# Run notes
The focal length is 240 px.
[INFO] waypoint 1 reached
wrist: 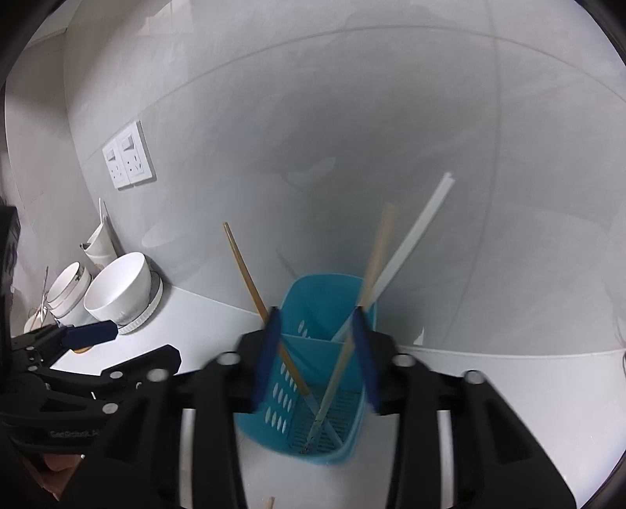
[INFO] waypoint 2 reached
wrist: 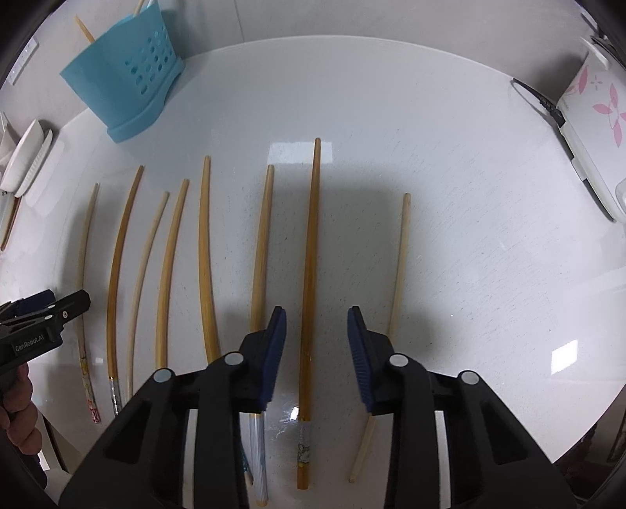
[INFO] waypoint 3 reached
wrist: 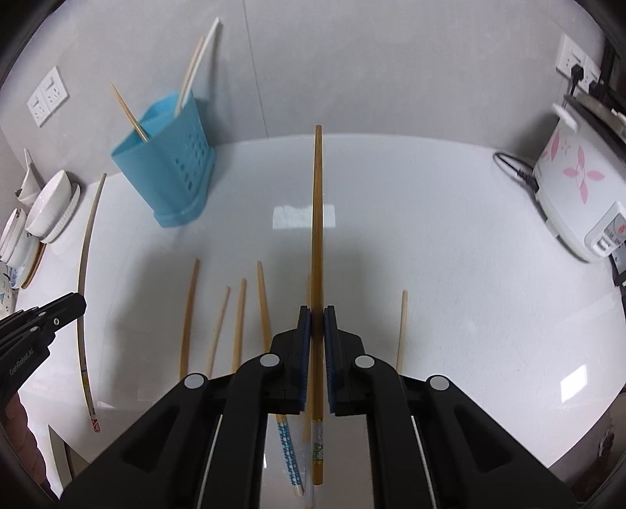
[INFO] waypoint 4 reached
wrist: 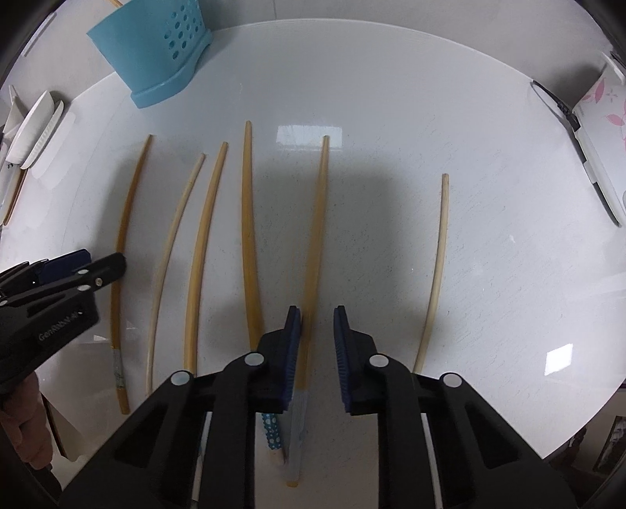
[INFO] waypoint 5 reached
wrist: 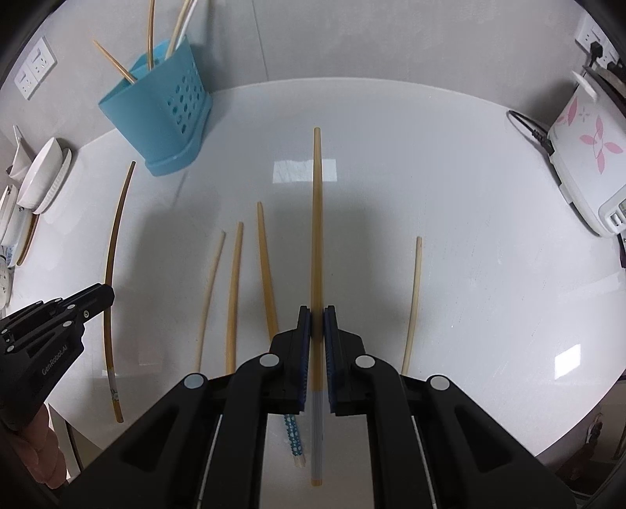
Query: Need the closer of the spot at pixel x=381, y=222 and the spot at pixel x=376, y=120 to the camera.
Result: The spot at pixel x=381, y=222.
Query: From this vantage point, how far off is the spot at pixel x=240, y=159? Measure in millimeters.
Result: Approximately 246mm.
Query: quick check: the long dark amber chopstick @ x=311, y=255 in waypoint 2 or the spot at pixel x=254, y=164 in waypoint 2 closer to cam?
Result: The long dark amber chopstick @ x=311, y=255 in waypoint 2.
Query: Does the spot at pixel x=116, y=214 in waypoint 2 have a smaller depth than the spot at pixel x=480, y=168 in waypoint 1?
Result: No.
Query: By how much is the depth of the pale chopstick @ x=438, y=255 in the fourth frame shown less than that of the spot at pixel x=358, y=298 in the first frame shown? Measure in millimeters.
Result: 84mm.
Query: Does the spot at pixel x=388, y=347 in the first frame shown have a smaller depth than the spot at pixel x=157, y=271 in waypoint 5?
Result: Yes.
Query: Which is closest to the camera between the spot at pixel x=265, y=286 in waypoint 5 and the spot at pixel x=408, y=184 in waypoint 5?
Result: The spot at pixel x=265, y=286 in waypoint 5.
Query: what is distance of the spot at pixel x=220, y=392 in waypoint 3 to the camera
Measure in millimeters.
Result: Approximately 63mm.
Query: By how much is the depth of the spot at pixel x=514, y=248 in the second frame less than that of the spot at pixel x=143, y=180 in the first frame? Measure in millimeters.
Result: 137mm.
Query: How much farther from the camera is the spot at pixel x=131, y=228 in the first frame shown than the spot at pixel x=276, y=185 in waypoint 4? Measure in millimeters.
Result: 237mm.
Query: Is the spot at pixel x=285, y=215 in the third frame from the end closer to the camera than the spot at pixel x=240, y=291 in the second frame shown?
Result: No.
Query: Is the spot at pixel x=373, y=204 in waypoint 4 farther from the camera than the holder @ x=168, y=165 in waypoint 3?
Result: No.
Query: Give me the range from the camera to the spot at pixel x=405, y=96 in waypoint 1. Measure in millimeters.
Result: Approximately 129mm.
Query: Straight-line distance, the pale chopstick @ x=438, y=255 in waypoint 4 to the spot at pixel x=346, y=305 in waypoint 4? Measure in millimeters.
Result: Approximately 66mm.
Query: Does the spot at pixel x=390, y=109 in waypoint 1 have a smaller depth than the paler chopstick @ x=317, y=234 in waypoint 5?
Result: Yes.
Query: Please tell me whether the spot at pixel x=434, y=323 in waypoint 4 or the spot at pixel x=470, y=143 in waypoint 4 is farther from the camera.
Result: The spot at pixel x=470, y=143 in waypoint 4.
